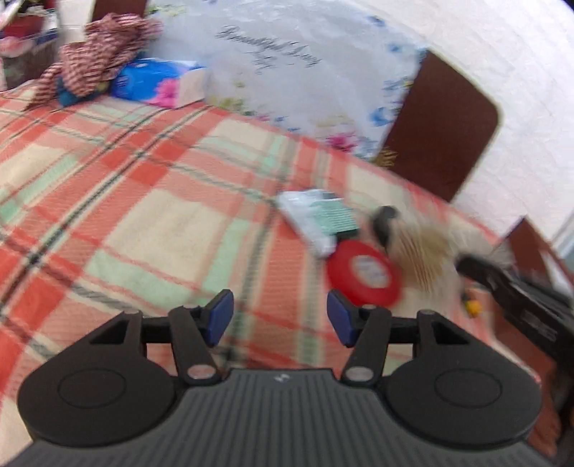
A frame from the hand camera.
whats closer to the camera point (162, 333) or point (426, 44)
Point (162, 333) and point (426, 44) differ in depth, and the closer of them is point (162, 333).

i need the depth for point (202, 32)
The range from the camera to point (202, 32) is 34.0 cm.

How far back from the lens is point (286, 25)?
From the viewpoint of this photo, point (286, 25) is 32.7 cm away.

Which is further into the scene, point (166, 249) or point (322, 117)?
Of point (166, 249) and point (322, 117), the more remote from the camera is point (322, 117).

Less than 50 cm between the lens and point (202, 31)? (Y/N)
Y

